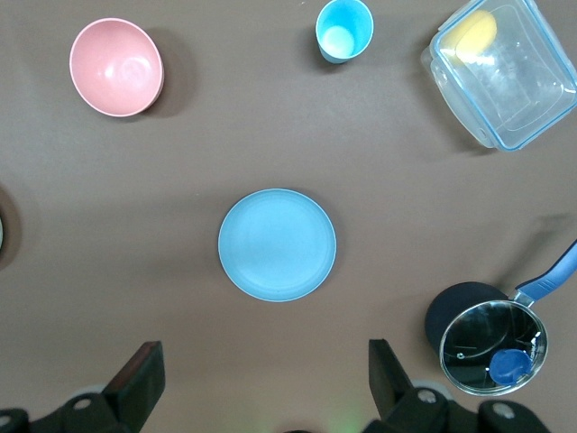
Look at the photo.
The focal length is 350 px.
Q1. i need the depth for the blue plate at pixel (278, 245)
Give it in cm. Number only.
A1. 60.9

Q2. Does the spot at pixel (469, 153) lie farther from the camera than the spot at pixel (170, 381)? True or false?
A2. false

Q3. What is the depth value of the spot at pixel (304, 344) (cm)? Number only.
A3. 65.2

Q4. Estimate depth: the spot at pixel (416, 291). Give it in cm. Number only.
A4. 62.6

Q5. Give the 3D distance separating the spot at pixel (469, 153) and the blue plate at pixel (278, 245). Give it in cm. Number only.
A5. 35.4

